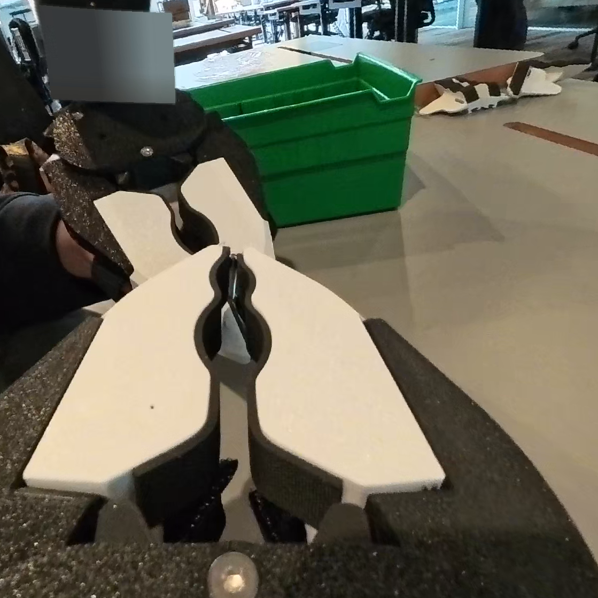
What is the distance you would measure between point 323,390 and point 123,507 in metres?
0.038

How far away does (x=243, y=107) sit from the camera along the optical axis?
0.500 metres

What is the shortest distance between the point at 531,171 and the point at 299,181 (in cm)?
21.7

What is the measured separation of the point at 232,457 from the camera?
0.202 metres

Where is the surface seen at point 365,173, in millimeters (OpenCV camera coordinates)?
(51, -104, 361)

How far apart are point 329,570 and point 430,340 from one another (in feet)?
0.705

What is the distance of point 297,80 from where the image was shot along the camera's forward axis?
1.607 ft

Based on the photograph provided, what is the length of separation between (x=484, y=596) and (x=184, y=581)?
0.108 ft

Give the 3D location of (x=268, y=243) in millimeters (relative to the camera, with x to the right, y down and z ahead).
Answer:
(-14, -24, 180)

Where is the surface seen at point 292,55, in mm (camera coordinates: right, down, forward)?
(-27, -705, 1224)

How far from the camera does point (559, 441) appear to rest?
20.0 cm

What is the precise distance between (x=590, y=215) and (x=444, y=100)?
32.9 cm

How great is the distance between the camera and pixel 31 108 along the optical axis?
3.911ft

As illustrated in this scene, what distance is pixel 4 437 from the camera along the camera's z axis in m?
0.063

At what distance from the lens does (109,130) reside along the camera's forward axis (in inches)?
7.43

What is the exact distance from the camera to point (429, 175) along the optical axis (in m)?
0.446

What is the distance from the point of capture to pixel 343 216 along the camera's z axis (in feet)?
1.273
